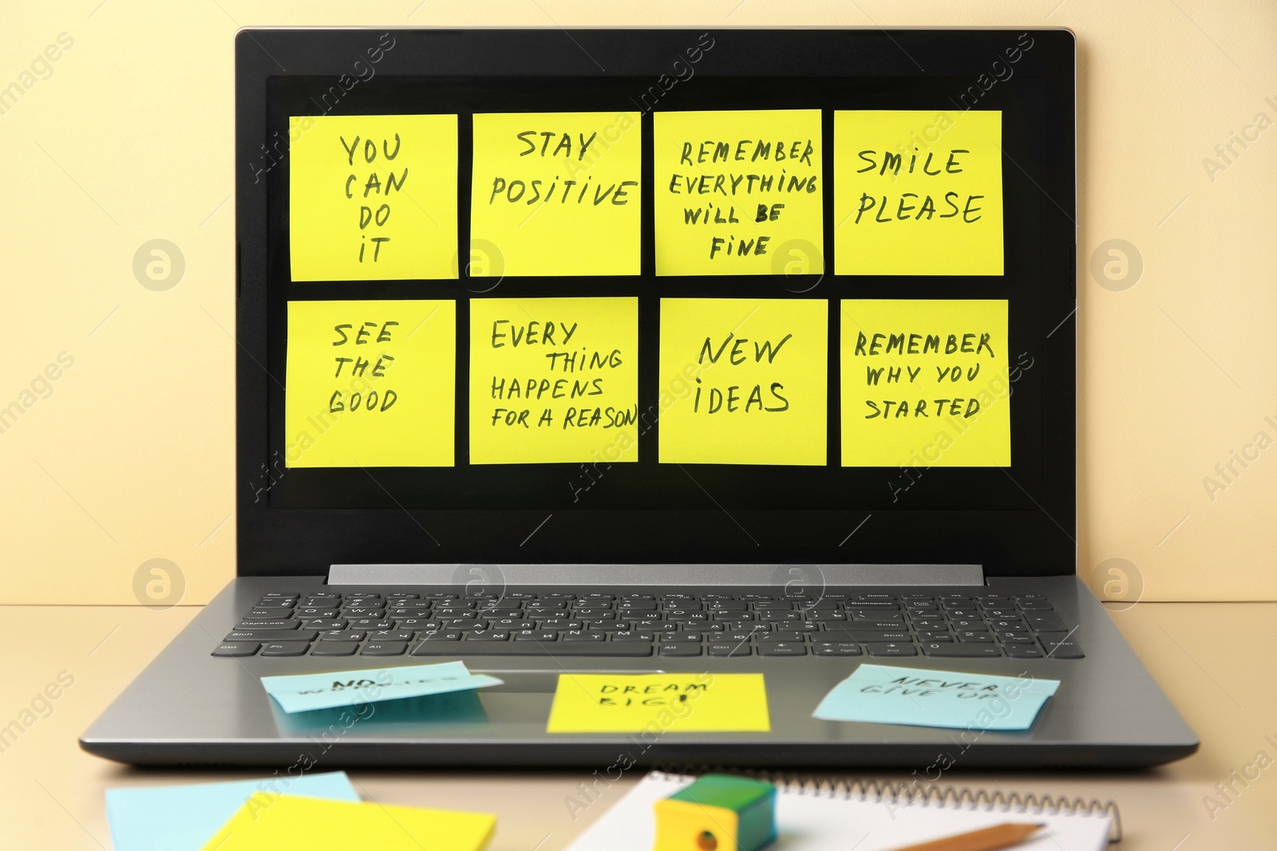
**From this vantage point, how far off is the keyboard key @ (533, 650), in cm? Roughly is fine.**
54 cm or so.

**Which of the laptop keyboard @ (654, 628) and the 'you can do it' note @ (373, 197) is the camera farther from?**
The 'you can do it' note is deeper.

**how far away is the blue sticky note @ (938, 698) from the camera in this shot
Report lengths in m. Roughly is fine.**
0.49 m from the camera.

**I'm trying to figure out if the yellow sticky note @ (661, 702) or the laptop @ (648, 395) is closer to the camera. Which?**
The yellow sticky note is the nearer one.

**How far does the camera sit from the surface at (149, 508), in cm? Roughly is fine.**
That's 70 cm.

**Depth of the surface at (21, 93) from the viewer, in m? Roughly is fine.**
Approximately 0.70 m.

